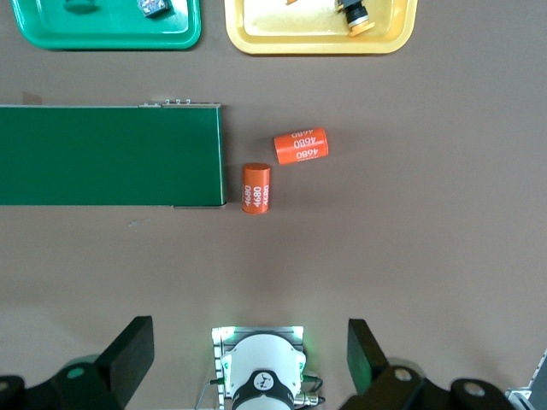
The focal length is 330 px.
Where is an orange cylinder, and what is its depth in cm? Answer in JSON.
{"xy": [255, 198], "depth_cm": 55.2}
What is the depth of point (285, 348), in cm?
70.4
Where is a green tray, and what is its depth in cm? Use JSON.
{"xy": [118, 26], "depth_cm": 47.9}
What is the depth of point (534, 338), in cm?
75.2
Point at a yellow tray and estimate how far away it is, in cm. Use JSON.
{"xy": [261, 26], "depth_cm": 48.4}
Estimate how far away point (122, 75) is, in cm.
50.8
